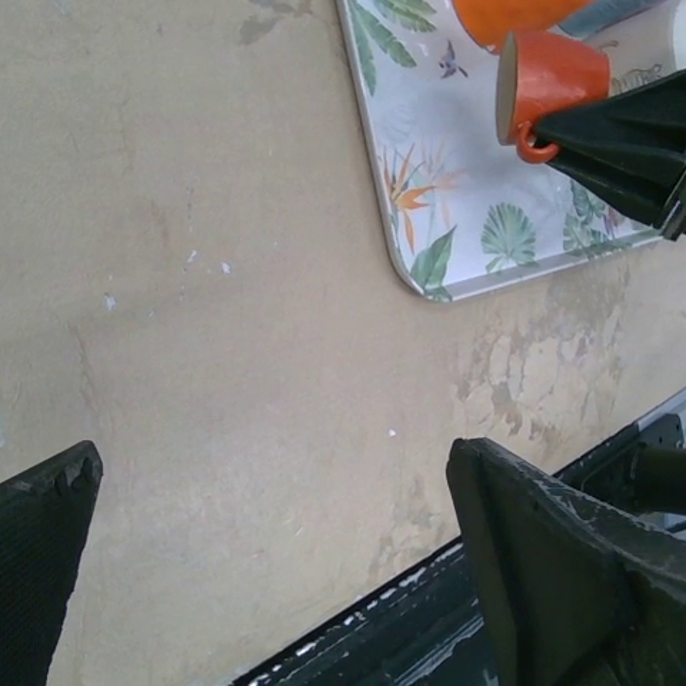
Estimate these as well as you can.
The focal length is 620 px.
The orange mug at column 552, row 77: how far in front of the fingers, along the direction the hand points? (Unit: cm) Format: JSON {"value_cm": 25.3}
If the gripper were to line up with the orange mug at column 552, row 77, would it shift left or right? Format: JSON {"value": "right"}
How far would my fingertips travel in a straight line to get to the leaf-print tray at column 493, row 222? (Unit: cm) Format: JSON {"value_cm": 39.7}
